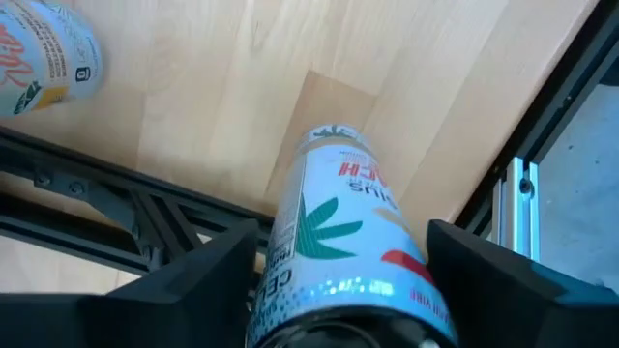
- the point at column 319, row 43 range from camera: 7.4 inches
- the white can at column 338, row 250 range from camera: 3.1 inches
- the point at column 239, row 105 range from camera: 8.0 inches
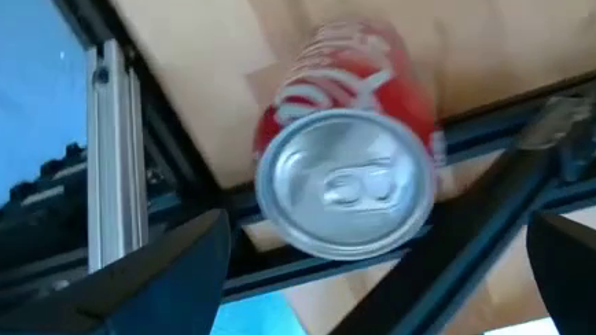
- the black frame rail at column 457, row 249 range from camera: 6.1 inches
- the red can at column 346, row 168 range from camera: 5.5 inches
- the point at column 143, row 65 range from camera: 10.5 inches
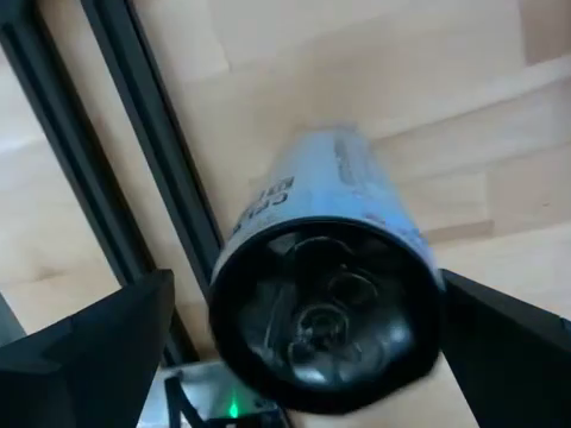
- the point at column 540, row 263 range from camera: 9.7 inches
- the point at column 149, row 105 range from camera: 8.8 inches
- the point at column 86, row 389 range from camera: 2.4 inches
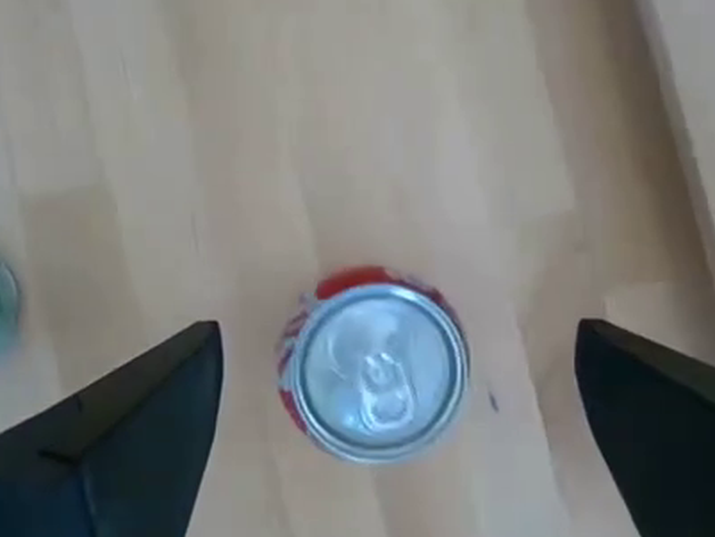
- the red can at column 375, row 371 range from camera: 6.9 inches
- the point at column 111, row 16 range from camera: 11.5 inches
- the point at column 435, row 75 range from camera: 12.0 inches
